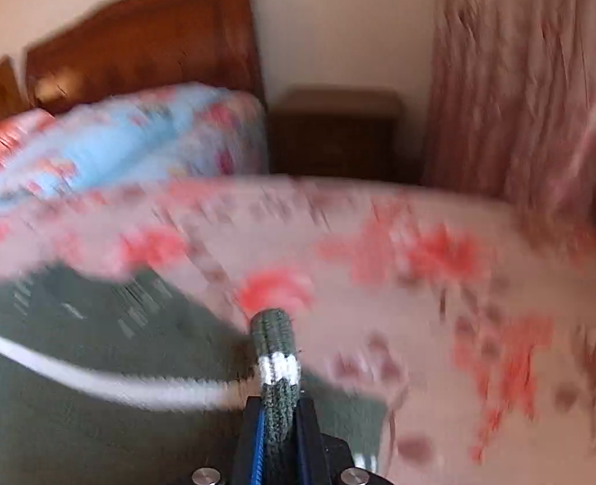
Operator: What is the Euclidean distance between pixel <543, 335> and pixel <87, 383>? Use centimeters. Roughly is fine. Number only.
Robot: 28
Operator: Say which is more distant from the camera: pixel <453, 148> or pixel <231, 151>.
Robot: pixel <231, 151>
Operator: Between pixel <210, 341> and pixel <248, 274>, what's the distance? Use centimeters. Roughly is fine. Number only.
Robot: 7
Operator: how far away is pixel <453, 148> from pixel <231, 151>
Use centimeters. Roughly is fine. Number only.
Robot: 71
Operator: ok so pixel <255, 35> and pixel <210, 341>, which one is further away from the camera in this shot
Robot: pixel <255, 35>
